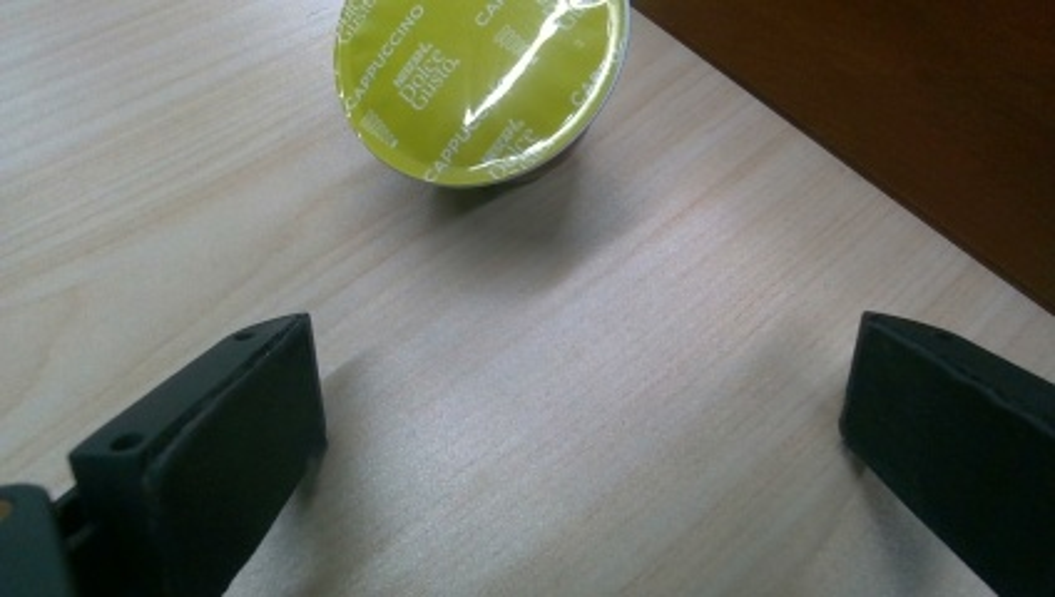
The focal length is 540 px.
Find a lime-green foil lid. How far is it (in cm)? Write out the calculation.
Location: (481, 83)
Opposite edges: (339, 94), (608, 94)
Apparent size = 608 - 339 = 269 px
Actual size ≈ 4.9 cm
Distance from the camera = focal length · actual size / apparent size = 540 · 4.9 / 269 = 9.8 cm
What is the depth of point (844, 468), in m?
0.095
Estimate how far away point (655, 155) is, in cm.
12.7
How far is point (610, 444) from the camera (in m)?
0.097
